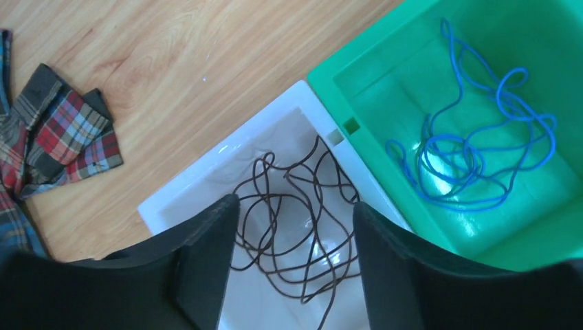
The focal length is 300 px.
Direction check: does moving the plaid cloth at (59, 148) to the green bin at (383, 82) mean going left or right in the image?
right

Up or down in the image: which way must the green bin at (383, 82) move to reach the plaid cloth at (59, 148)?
down

